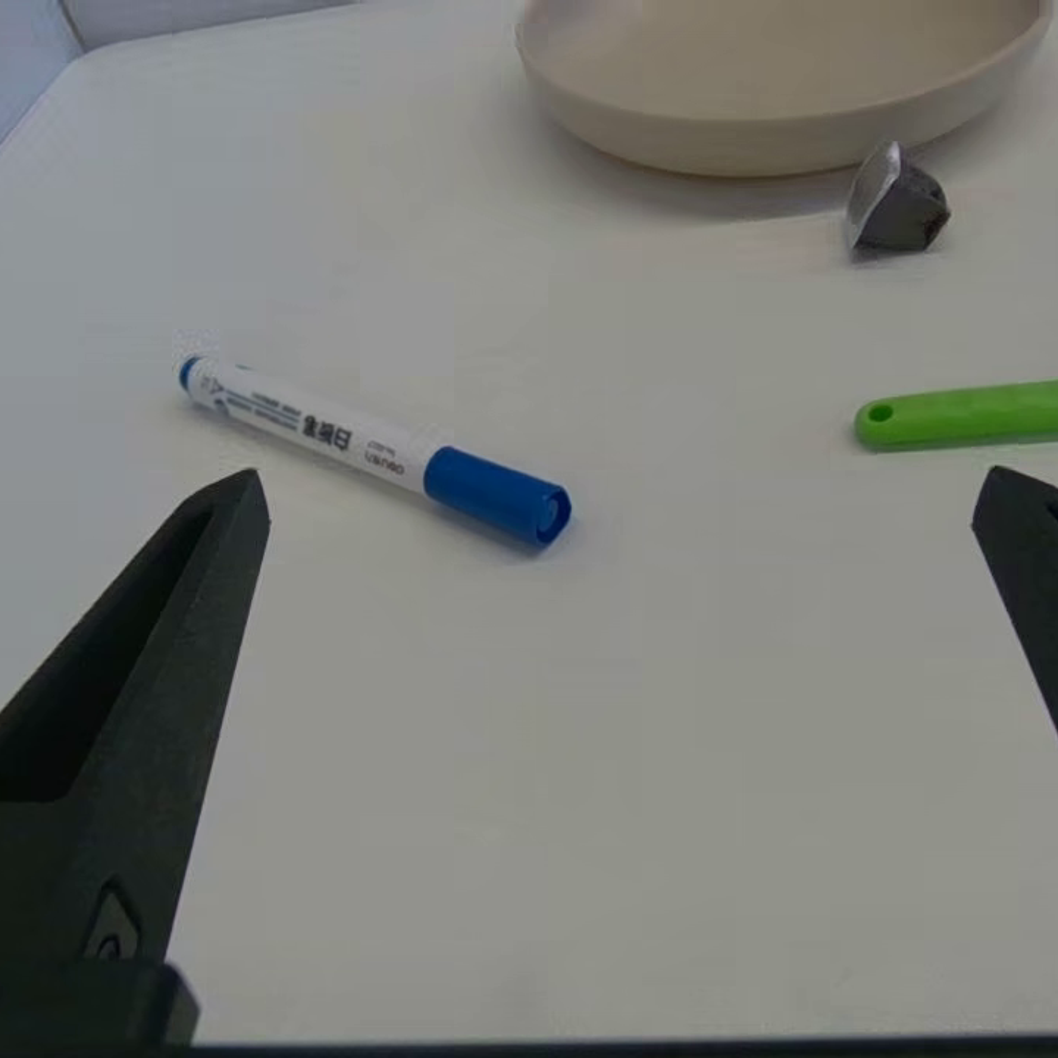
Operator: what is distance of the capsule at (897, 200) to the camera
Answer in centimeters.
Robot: Around 29.8 cm.
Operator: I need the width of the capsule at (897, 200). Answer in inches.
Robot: Somewhere near 1.4 in.
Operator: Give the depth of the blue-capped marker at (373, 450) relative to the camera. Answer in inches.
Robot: About 10.6 in.
